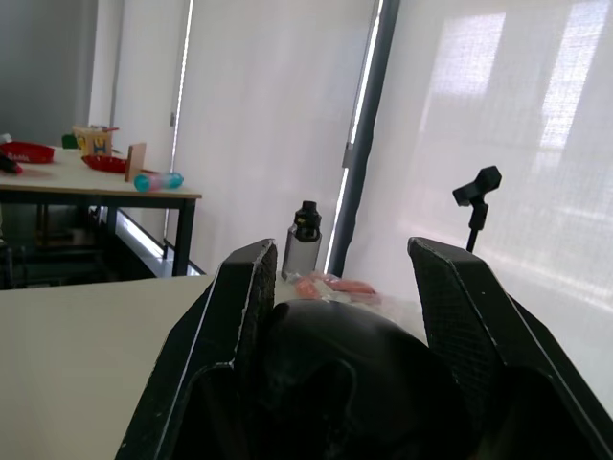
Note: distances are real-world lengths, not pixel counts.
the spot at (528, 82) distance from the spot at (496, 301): 92.3 cm.
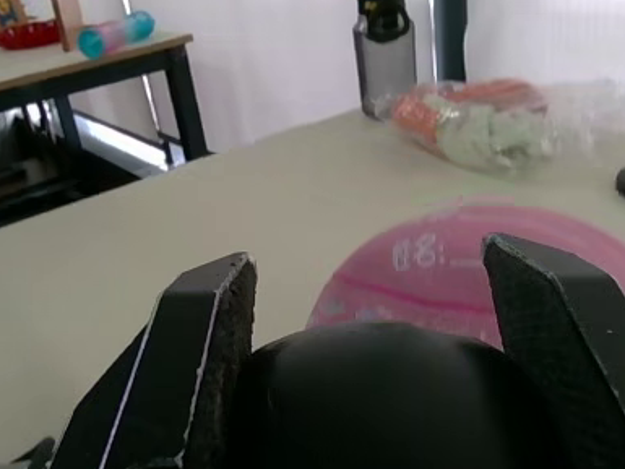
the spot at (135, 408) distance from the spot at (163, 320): 1.2 cm.
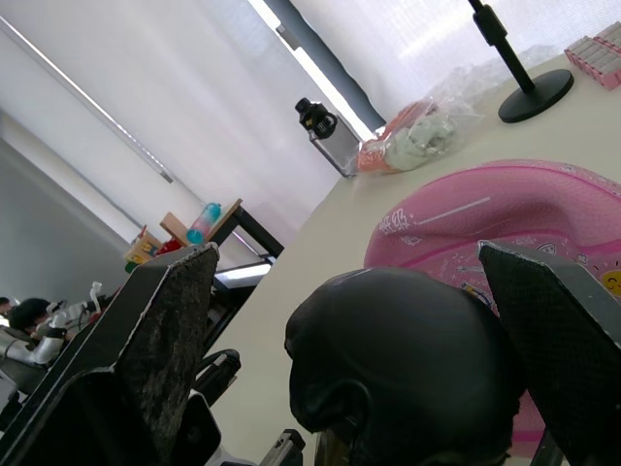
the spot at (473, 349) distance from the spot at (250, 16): 119.7 cm.
